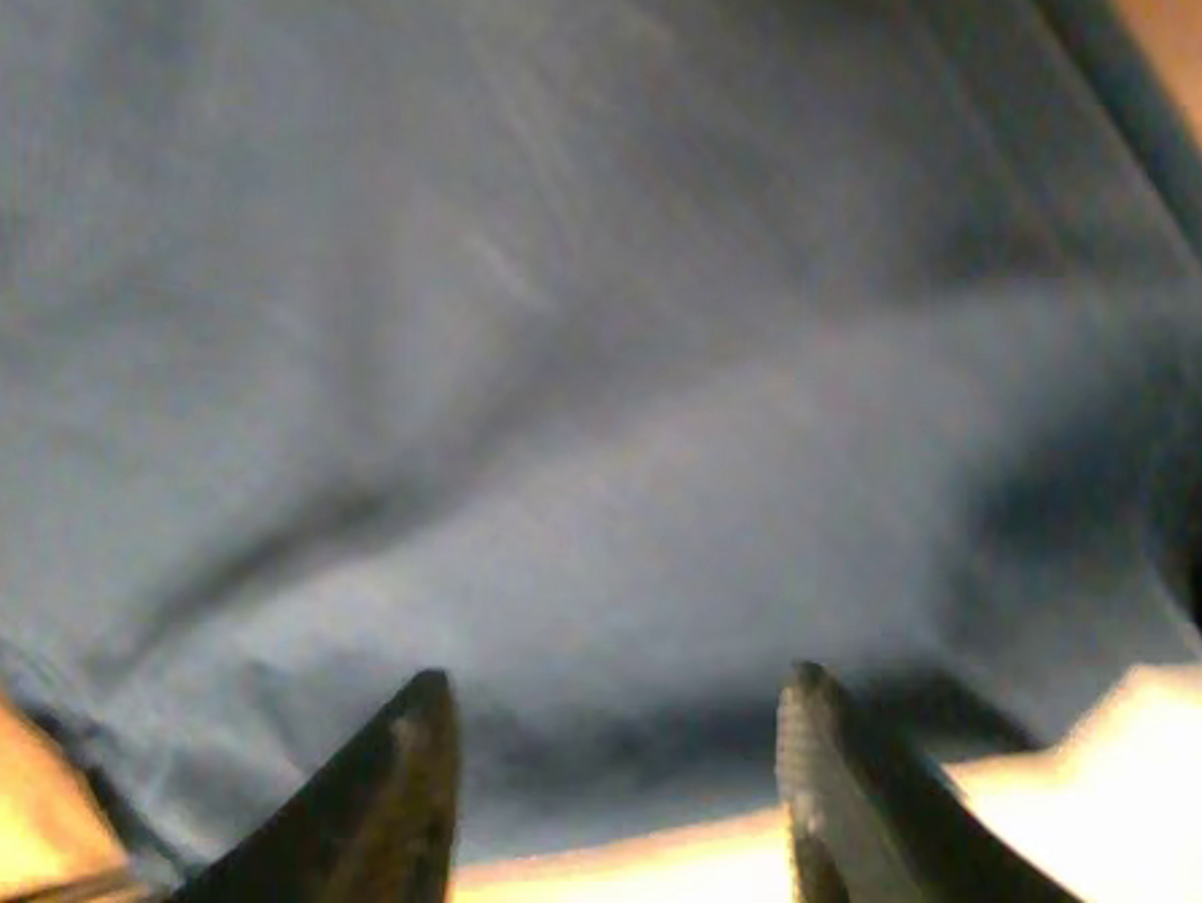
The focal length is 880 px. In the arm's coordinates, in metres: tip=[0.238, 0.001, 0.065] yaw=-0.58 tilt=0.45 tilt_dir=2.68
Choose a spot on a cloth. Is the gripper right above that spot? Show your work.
Cloth: at (607, 319)
Spot straight below the gripper: (807, 425)
Offset right in the picture ≈ -0.040 m
Offset up in the picture ≈ 0.013 m
Picture right, in the arm's axes = (cos(yaw), sin(yaw)) = (cos(-0.58), sin(-0.58)) = (0.836, -0.548)
Picture up, in the arm's axes = (-sin(yaw), cos(yaw)) = (0.548, 0.836)
Move = offset right × picture right + offset up × picture up = -0.040 × (0.836, -0.548) + 0.013 × (0.548, 0.836) = (-0.026, 0.033) m
Target = tip + move = (0.238, 0.001) + (-0.026, 0.033) = (0.212, 0.034) m
Distance to move = √((-0.026)² + 0.033²) = 0.042 m
Lined up (within 0.02 m)? 0.042 ≥ 0.02, so no
